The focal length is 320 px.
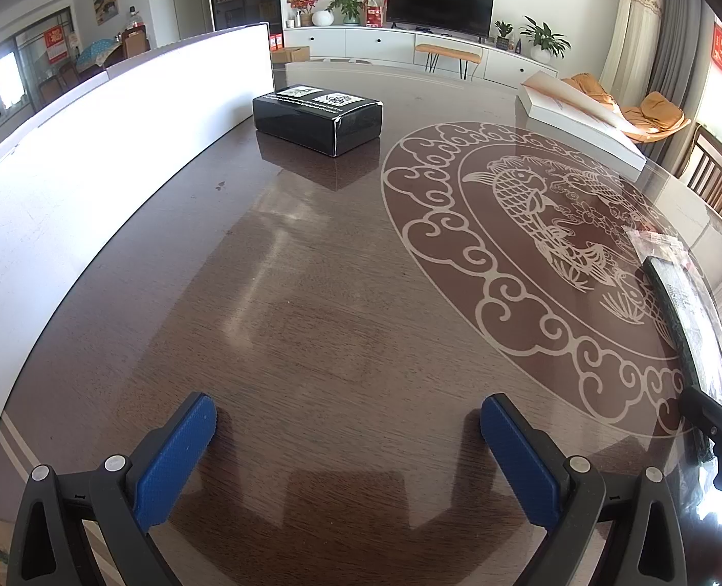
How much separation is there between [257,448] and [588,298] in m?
0.187

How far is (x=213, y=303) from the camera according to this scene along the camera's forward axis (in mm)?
140

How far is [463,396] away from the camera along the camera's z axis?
0.385 ft

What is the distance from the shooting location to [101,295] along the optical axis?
0.458ft

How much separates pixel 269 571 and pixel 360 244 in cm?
15.5

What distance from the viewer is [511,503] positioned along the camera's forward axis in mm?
90

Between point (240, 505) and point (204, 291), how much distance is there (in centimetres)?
10.2

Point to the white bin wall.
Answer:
(73, 166)

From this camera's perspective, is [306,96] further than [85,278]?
Yes

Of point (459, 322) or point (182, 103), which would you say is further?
point (182, 103)

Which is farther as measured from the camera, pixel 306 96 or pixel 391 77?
pixel 391 77

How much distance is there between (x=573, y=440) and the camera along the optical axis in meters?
0.104

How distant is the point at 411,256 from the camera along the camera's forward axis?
16.1 cm

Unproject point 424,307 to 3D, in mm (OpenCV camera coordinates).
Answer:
(29, 6, 143)

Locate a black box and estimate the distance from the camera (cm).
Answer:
[317, 118], 20.3 cm

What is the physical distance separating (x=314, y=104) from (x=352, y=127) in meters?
0.037

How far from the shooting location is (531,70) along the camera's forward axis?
180.9cm

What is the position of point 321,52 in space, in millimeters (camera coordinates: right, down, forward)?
(-319, -2170, 2215)

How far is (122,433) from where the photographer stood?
0.097 meters
